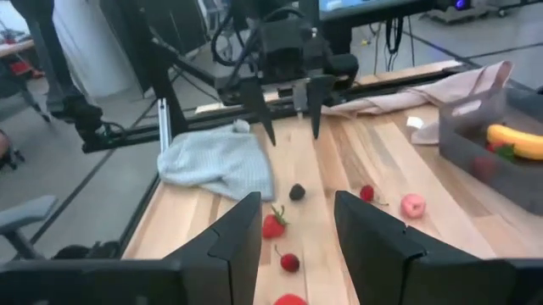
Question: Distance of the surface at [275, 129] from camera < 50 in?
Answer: Yes.

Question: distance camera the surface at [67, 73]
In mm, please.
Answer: 657 mm.

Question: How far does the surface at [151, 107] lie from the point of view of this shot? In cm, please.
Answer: It's about 334.9 cm away.

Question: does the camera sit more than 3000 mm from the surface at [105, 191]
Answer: No.

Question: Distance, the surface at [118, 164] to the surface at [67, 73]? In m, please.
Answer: Around 2.023 m.

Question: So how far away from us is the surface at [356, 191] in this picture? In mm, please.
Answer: Estimated at 436 mm.

